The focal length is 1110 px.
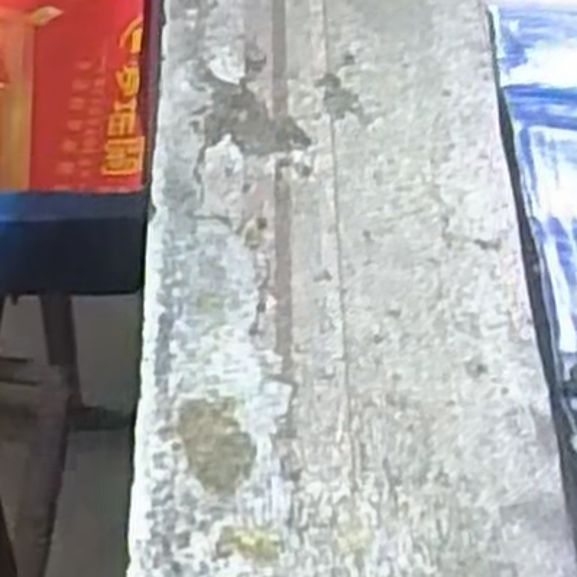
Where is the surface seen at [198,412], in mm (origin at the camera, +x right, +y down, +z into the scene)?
(-21, 29, 262)

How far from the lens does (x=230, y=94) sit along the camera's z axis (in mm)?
324

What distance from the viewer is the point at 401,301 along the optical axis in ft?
0.94

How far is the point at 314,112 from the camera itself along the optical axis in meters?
0.32

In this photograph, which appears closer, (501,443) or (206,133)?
(501,443)

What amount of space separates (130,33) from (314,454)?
1.208ft

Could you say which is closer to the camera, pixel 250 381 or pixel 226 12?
pixel 250 381

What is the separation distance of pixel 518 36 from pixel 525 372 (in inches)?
4.98

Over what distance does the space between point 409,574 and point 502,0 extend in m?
0.20

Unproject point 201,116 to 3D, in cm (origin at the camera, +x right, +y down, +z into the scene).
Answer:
(-2.5, -5.0, 31.8)

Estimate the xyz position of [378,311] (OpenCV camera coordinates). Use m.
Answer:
(0.023, 0.006, 0.285)

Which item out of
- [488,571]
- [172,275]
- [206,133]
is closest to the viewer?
[488,571]

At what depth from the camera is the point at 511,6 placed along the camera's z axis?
14.24 inches

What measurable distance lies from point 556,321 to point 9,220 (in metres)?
0.22

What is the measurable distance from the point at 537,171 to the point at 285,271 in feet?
0.27

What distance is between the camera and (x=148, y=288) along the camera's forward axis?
0.28 m

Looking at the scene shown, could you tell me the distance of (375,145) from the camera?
320mm

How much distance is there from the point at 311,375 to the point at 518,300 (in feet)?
0.20

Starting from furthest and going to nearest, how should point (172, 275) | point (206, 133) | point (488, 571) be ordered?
point (206, 133) → point (172, 275) → point (488, 571)

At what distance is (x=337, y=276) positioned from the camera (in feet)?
0.95

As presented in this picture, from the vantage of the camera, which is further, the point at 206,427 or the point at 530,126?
the point at 530,126

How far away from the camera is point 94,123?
0.54 metres

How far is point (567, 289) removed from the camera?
0.29 m
